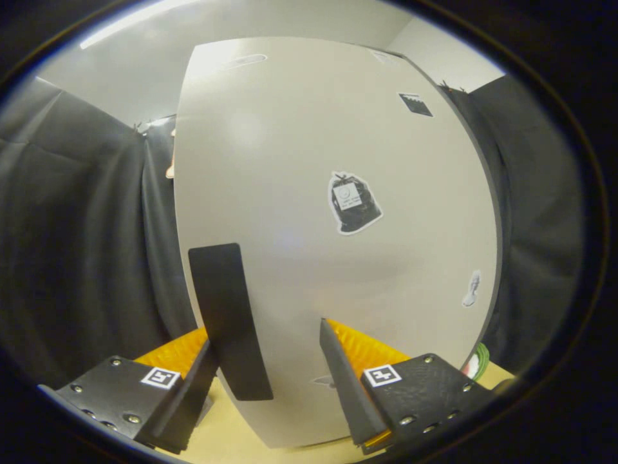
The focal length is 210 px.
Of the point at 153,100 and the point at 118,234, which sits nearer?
the point at 118,234

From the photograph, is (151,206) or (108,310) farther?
(151,206)

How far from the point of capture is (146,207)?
0.627m

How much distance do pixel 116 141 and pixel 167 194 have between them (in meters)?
0.369

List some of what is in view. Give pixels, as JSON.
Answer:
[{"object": "dark handle", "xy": [228, 322]}, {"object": "closed cabinet door", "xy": [337, 258]}]

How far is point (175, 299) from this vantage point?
2.060 feet

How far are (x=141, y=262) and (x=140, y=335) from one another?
313 mm

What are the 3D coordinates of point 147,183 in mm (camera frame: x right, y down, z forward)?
(-635, -234, 642)

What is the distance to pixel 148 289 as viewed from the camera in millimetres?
580

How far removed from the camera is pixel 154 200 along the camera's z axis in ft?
2.115

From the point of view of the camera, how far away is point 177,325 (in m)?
0.617

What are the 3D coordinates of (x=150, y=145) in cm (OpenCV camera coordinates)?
(-67.8, -46.2, 66.7)

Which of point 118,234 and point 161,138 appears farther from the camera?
point 161,138

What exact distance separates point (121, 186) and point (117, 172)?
0.070 metres

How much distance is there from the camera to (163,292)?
0.610m

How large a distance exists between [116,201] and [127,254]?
0.227 metres

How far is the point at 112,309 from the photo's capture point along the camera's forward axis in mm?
397

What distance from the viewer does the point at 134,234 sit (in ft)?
1.885
